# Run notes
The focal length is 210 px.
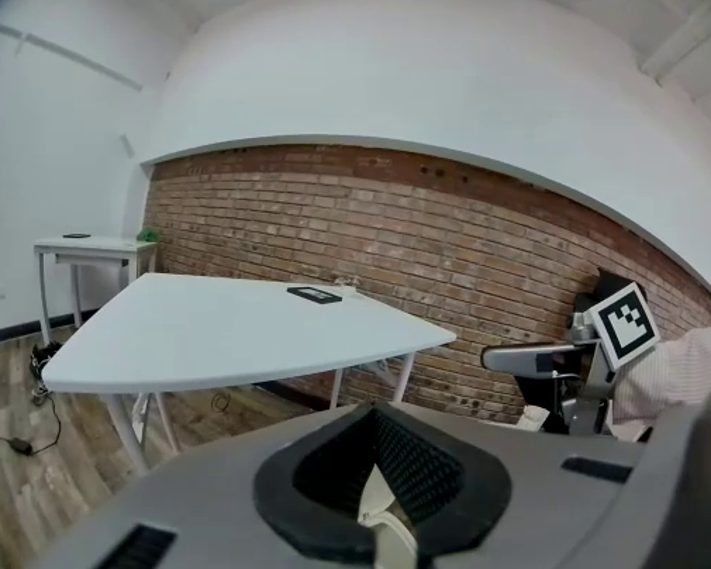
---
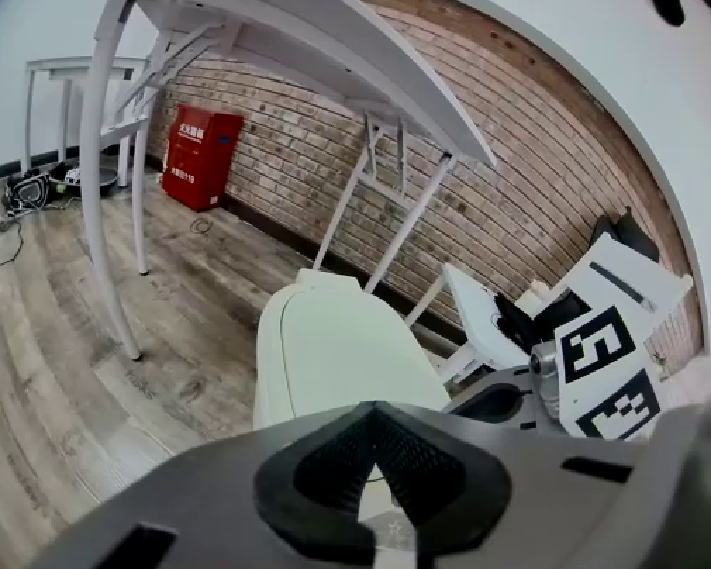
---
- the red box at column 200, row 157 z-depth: 85.5 centimetres
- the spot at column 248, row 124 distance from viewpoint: 91.5 centimetres
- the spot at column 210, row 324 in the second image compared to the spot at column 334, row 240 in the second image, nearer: the spot at column 210, row 324 in the second image
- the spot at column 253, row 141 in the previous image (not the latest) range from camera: 99.9 centimetres
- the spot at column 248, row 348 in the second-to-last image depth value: 29.7 centimetres
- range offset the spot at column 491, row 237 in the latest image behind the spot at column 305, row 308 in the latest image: 58.5 centimetres
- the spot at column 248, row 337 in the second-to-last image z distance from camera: 33.2 centimetres
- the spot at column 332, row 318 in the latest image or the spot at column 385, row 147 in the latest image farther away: the spot at column 385, row 147 in the latest image
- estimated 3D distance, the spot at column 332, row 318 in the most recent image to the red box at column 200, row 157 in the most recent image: 117.7 centimetres
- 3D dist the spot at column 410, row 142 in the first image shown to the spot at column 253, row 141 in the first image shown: 85.3 centimetres
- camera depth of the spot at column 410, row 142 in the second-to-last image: 77.6 centimetres
